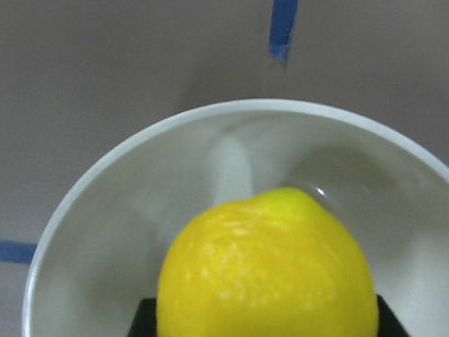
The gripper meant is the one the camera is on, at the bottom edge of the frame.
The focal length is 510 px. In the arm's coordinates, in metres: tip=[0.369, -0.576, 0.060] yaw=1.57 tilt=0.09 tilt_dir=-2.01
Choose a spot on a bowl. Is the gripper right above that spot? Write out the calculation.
Bowl: at (434, 248)
Where the gripper would land: (259, 322)
Gap right in the image ≈ 0.065 m
Gap up in the image ≈ 0.012 m
Image right, in the arm's axes = (cos(yaw), sin(yaw)) = (cos(1.57), sin(1.57)) = (0.001, 1.000)
Image up, in the arm's axes = (-sin(yaw), cos(yaw)) = (-1.000, 0.001)
Move = gap right * image right + gap up * image up = 0.065 * (0.001, 1.000) + 0.012 * (-1.000, 0.001) = (-0.012, 0.065) m
Goal = tip + move = (0.369, -0.576) + (-0.012, 0.065) = (0.357, -0.511) m
Length of the move = sqrt((-0.012)^2 + 0.065^2) = 0.066 m
Lined up (within 0.02 m)? 0.066 >= 0.02, so no
